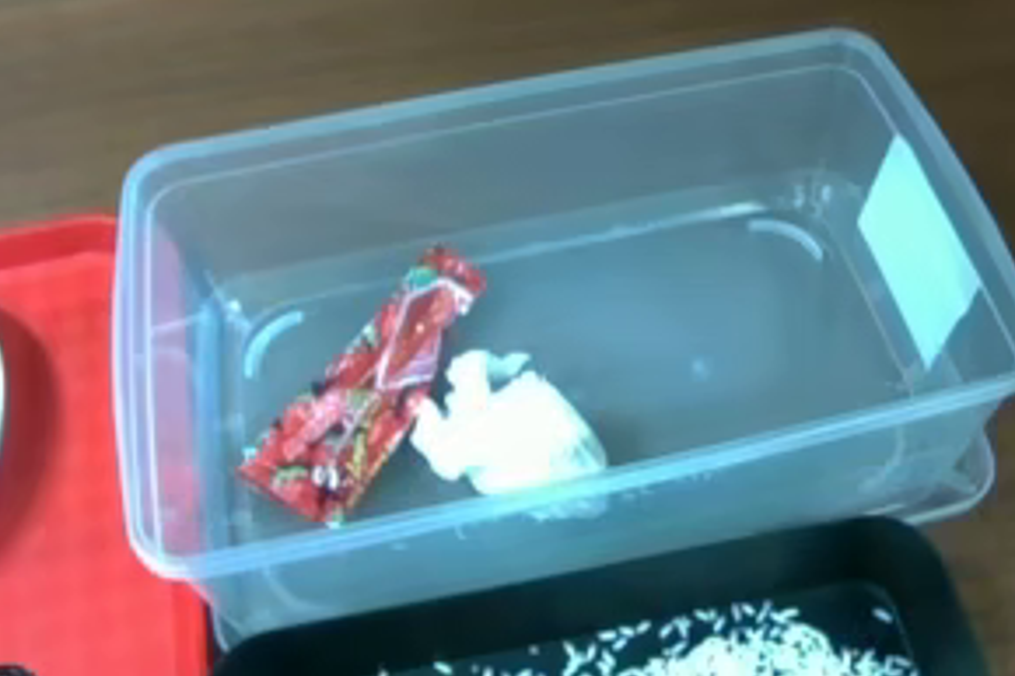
Q1. Which side of the red wrapper at pixel (x=330, y=446) would you tap to send it toward the middle of the picture, left or right?
a) left
b) right
A1. a

Q2. For someone standing behind the camera and looking the same way, is the red wrapper at pixel (x=330, y=446) to their left or right?
a) left
b) right
A2. a

